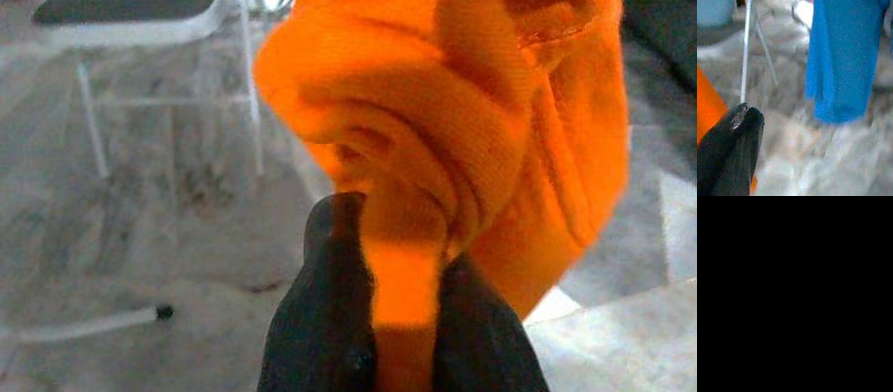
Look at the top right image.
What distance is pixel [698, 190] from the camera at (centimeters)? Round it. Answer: 6 centimetres.
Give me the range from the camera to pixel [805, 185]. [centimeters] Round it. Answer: 90 centimetres.
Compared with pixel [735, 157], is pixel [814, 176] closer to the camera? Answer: No.
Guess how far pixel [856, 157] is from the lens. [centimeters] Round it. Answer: 97 centimetres.
